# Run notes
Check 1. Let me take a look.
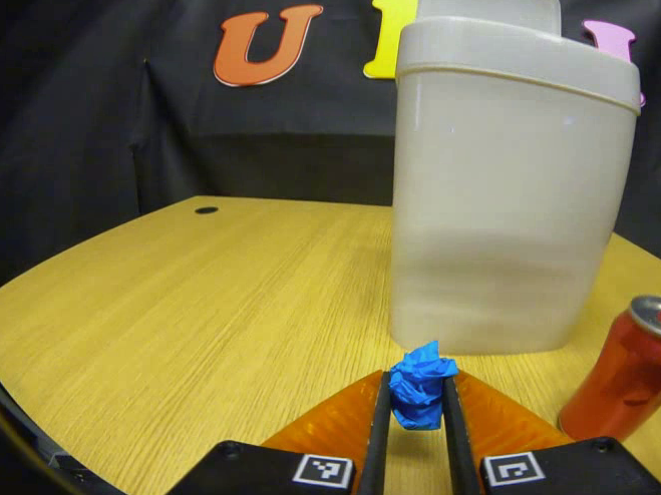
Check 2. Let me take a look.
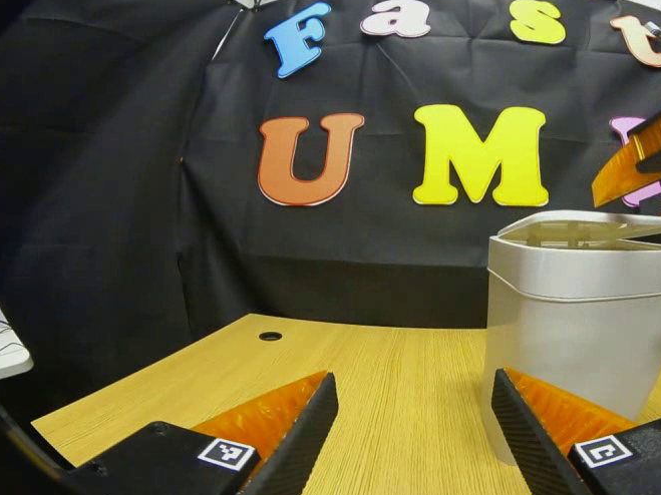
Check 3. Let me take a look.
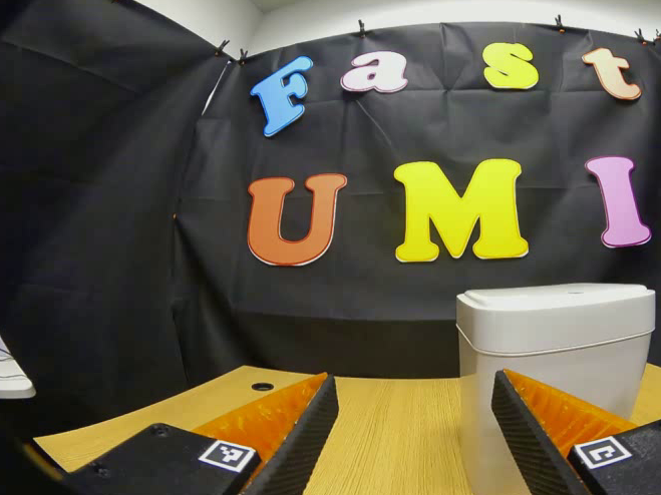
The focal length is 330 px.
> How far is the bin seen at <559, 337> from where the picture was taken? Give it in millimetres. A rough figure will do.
194 mm
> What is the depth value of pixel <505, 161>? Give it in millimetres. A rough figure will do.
715 mm
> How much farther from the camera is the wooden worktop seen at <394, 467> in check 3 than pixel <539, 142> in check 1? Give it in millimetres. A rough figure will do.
179 mm
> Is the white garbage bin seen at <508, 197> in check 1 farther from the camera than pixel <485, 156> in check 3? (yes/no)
No
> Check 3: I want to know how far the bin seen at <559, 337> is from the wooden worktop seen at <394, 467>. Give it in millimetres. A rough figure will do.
311 mm
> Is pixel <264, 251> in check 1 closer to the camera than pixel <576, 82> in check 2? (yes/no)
Yes
